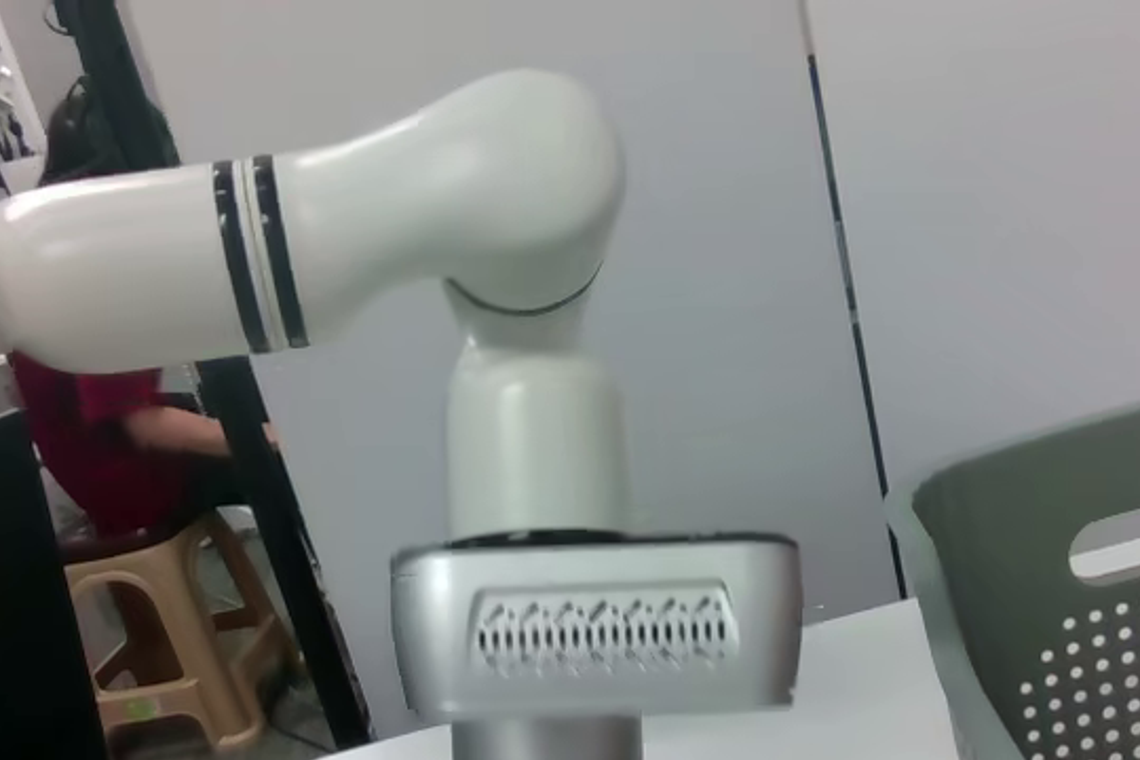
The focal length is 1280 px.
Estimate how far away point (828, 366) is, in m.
0.842
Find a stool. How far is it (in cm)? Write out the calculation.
Pixel: (176, 659)
Endpoints: (162, 533), (214, 746)
Span in pixels = sqrt((214 - 162)**2 + (746 - 533)**2) = 219 px
Physical span ~ 41.8 cm
Depth = focal length * physical span / span in pixels = 1280 * 41.8 / 219 = 244.3 cm
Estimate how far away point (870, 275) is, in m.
0.821
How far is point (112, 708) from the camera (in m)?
2.422
